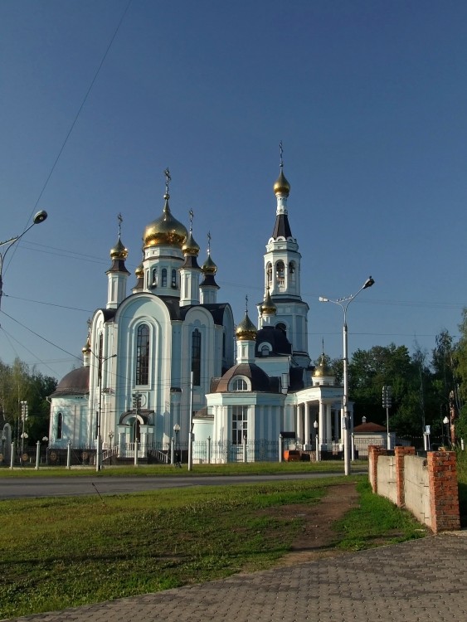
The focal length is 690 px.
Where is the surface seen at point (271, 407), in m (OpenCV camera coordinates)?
(2.72, 6.89, 49.25)

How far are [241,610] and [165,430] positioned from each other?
46758 millimetres

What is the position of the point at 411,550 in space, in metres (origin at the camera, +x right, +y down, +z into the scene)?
(2.32, 3.12, 9.02)

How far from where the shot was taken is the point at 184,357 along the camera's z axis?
54469 millimetres

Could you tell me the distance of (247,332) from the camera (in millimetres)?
51250

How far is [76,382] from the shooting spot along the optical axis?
60.2 metres

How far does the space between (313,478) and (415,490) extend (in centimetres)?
1425

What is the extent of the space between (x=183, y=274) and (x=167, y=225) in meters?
4.77

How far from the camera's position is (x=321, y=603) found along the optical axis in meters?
6.70

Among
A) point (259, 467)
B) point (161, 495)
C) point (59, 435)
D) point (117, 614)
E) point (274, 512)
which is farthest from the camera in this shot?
point (59, 435)

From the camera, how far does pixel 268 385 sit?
49875 mm

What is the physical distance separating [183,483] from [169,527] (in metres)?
12.9

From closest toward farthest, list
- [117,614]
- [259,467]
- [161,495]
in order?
[117,614] < [161,495] < [259,467]

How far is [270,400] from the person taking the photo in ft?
161

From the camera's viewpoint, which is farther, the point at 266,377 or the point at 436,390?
the point at 436,390

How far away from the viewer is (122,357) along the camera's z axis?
55062mm

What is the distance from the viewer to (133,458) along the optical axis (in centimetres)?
5009

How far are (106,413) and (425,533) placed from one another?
46299mm

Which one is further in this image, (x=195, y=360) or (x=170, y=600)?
(x=195, y=360)

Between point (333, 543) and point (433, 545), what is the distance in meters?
1.45

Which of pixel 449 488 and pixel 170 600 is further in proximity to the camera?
pixel 449 488

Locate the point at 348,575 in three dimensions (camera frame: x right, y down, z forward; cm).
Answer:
(130, 298, 779)

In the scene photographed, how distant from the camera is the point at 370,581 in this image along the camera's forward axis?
24.5 feet
